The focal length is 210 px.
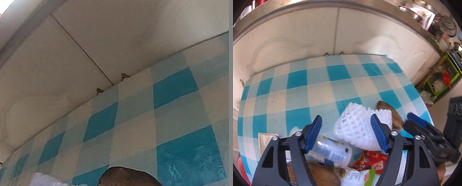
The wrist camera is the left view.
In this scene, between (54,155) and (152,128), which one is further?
(54,155)

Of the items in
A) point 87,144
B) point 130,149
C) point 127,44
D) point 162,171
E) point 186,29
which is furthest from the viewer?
point 127,44

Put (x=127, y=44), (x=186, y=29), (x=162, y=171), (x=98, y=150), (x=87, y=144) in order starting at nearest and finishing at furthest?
1. (x=162, y=171)
2. (x=98, y=150)
3. (x=87, y=144)
4. (x=186, y=29)
5. (x=127, y=44)

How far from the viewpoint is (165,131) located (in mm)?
197

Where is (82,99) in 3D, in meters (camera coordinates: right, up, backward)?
(-0.060, -0.010, -0.389)

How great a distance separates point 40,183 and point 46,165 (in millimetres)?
148

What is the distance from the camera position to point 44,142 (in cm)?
37.5

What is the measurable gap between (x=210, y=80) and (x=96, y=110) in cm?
18.0

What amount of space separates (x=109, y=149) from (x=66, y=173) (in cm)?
7.1

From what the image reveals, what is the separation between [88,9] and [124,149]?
207mm

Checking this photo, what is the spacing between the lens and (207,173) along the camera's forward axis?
0.133 meters

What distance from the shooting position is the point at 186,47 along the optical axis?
1.021 feet

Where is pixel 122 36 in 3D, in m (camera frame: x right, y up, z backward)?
(0.011, 0.087, -0.316)

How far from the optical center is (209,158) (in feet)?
0.468

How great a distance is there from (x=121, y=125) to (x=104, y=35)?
0.145 m

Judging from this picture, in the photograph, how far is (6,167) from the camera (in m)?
0.439

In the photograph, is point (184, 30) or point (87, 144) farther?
point (184, 30)

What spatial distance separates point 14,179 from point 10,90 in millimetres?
175

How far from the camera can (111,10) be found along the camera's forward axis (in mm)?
294

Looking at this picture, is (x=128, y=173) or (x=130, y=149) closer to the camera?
(x=128, y=173)

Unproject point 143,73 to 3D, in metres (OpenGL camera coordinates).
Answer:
(0.044, 0.031, -0.321)

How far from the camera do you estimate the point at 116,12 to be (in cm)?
29.5

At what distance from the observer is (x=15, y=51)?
0.341m
